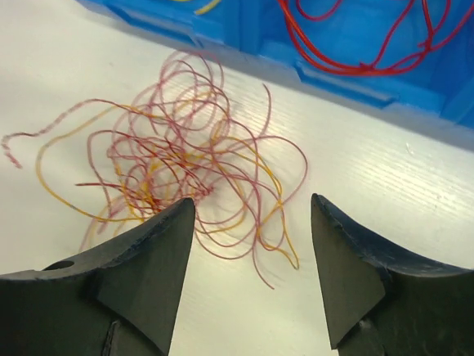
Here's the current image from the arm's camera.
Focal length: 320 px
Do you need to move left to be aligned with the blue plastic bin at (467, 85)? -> no
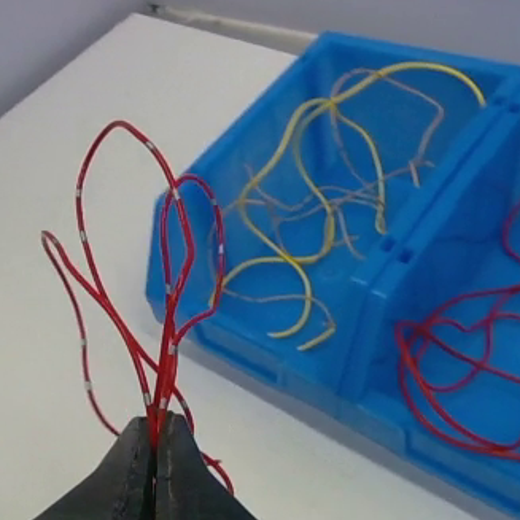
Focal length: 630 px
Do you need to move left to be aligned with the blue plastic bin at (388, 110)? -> no
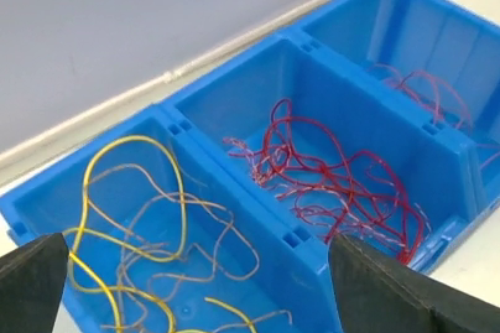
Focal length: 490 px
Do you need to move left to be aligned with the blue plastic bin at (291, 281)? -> no
